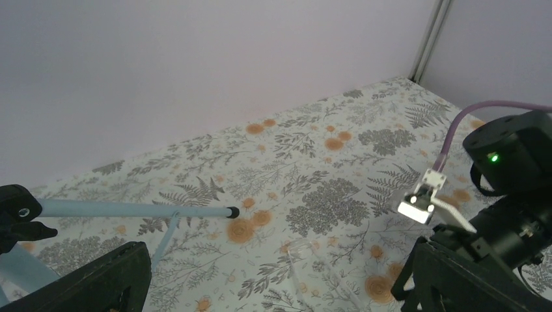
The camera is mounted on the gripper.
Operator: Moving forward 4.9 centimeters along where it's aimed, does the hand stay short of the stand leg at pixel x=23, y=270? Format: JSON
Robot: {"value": true}
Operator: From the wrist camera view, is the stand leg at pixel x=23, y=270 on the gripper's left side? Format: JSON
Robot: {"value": true}
